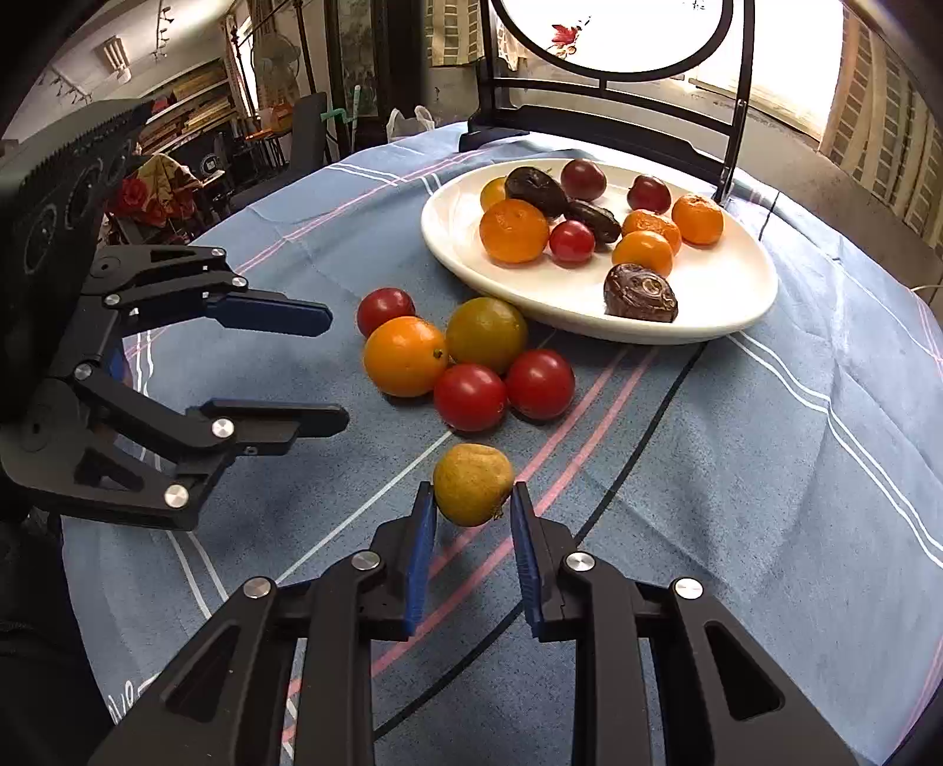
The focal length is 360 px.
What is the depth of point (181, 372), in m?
0.197
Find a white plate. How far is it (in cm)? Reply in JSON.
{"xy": [725, 286], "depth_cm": 20.1}
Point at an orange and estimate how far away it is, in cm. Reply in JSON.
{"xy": [404, 355], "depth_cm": 15.1}
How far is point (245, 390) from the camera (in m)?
0.183
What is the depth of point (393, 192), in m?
0.293
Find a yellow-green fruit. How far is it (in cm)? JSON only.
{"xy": [472, 479], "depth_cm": 11.0}
